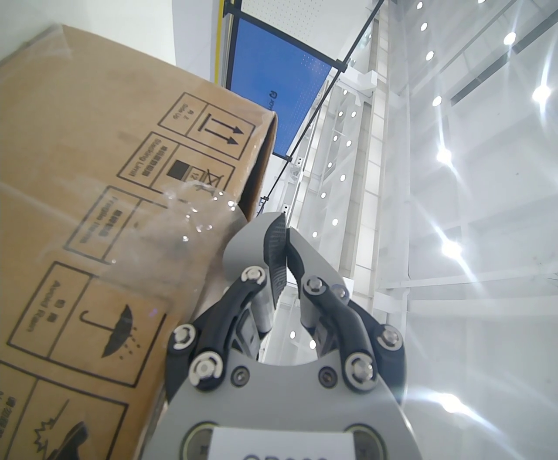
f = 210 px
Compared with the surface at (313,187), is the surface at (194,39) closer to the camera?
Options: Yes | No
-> Yes
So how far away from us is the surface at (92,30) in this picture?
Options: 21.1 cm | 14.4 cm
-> 14.4 cm
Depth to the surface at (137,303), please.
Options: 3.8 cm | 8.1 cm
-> 8.1 cm
